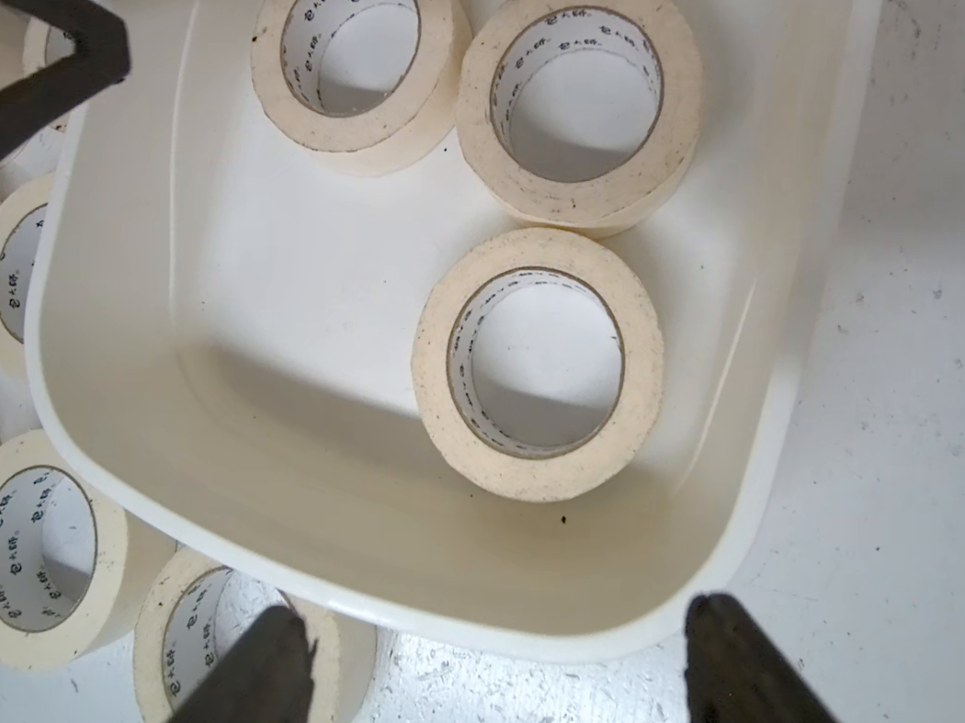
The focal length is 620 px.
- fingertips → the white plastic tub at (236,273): 307mm.
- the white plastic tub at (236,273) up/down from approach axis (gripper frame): Down by 63mm.
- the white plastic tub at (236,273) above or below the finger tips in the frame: Above.
